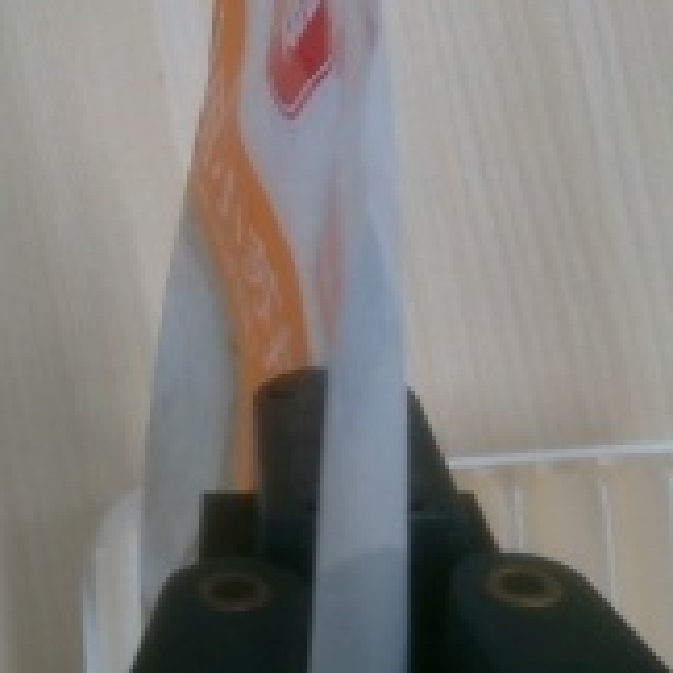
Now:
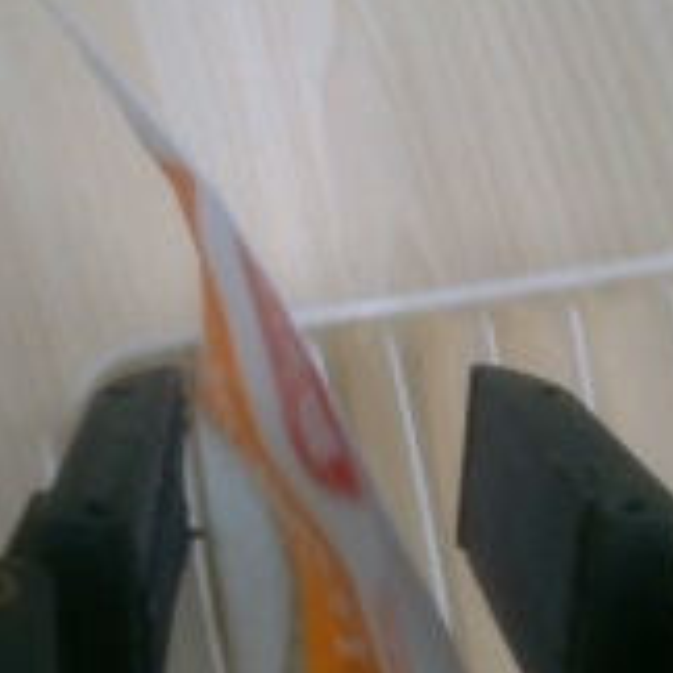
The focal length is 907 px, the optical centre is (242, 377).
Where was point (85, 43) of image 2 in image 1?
[139, 204]
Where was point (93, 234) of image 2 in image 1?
[129, 366]
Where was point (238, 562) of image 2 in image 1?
hidden
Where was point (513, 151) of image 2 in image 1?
[489, 325]
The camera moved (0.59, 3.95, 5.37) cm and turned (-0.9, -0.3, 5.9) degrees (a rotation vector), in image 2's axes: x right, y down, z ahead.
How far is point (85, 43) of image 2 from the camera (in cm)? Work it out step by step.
Match in image 1: (139, 204)
Lens distortion: small
Without the rotation = (139, 204) rotated by (0.9, 0.3, -5.9) degrees = (125, 201)
Shift in y = 201 - 43 = 158 px
Pixels from centre = 201 - 377 = -176 px
Depth = (focal length * move down - pixels from centre * move ahead) / shift = (907 * 3.95 - (-176) * 5.37) / 158 = (3582.65 - (-945.12)) / 158 = 4527.77 / 158 = 28.7 cm
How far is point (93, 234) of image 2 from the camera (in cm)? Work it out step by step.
Match in image 1: (129, 366)
Lens distortion: small
Without the rotation = (129, 366) rotated by (0.9, 0.3, -5.9) degrees = (133, 363)
Shift in y = 363 - 234 = 129 px
Pixels from centre = 363 - 377 = -14 px
Depth = (focal length * move down - pixels from centre * move ahead) / shift = (907 * 3.95 - (-14) * 5.37) / 129 = (3582.65 - (-75.18)) / 129 = 3657.83 / 129 = 28.4 cm
